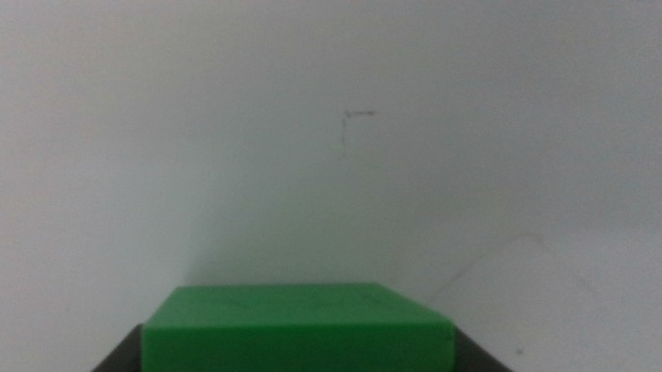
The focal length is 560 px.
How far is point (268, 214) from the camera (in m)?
0.154
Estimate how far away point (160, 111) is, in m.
0.152
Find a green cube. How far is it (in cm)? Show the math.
Location: (305, 363)
Edges: (142, 363), (453, 363)
Size in pixels = 453 - 142 = 311 px
Real size ≈ 5.4 cm
Distance = focal length · real size / size in pixels = 560 · 5.4 / 311 = 9.7 cm
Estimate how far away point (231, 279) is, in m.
0.153
